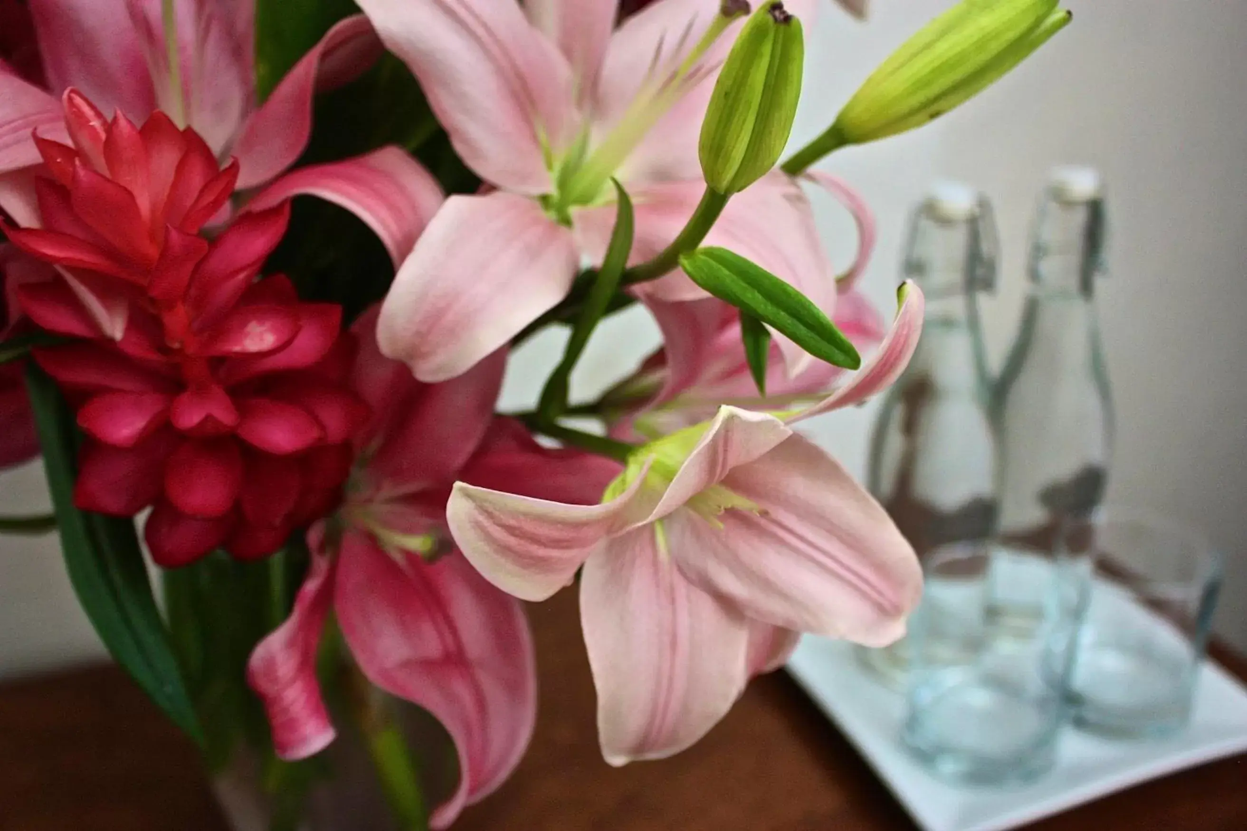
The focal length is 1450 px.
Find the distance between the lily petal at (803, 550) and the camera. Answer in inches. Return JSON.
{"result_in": 18.0}
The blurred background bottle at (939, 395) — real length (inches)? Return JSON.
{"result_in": 11.8}
